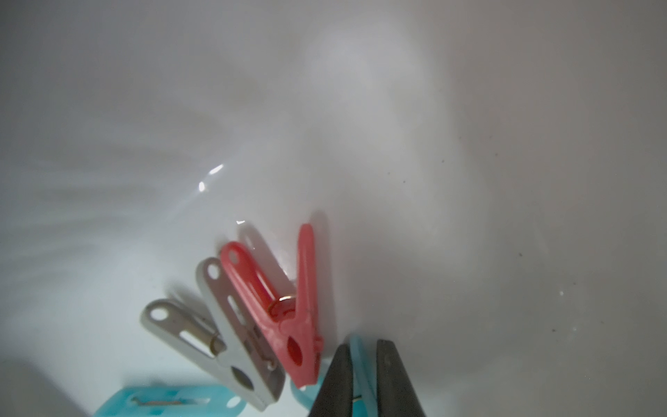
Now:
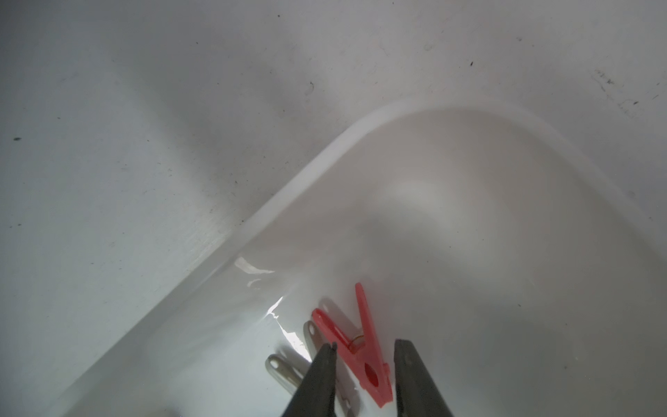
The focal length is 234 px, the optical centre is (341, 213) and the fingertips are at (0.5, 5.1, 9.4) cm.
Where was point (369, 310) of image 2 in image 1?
[315, 264]
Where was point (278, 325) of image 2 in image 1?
[172, 256]
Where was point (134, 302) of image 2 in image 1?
out of view
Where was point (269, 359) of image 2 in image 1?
[150, 308]
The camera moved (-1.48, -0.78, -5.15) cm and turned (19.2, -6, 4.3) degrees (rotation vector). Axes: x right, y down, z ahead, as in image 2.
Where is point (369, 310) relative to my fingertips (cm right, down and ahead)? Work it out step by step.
Match in image 1: (315, 264)
Lens distortion: small, but non-square pixels can throw off triangulation
Depth by eye ≈ 13.4 cm
Right of the camera ≈ 1.6 cm
Down from the camera ≈ 5.1 cm
From the fingertips = (right, down, depth) - fingertips = (1.6, 5.1, 13.4) - (0.5, 5.1, 9.4) = (1.1, 0.0, 4.0) cm
Is that point where the fingertips would close? no
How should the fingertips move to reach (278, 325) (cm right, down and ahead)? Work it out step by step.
Match in image 1: (172, 256)
Lens distortion: small
With the camera's turn undone = (172, 256) rotated by (-19.2, 6, -4.3) degrees = (194, 353)
Disparity in x = 194 - 278 = -84 px
Pixels from centre = 194 - 341 = -147 px
Depth = (focal length × move right - pixels from centre × move ahead) / disparity = (234 × (-1.48) - (-147) × (-5.15)) / (-84) = (-346.32 - 757.05) / (-84) = -1103.37 / (-84) = 13.1 cm
Right of the camera ≈ -3.6 cm
Down from the camera ≈ 5.8 cm
From the fingertips = (right, down, depth) - fingertips = (-3.6, 5.8, 13.1) - (0.5, 5.1, 9.4) = (-4.1, 0.7, 3.7) cm
Is that point where the fingertips would close? no
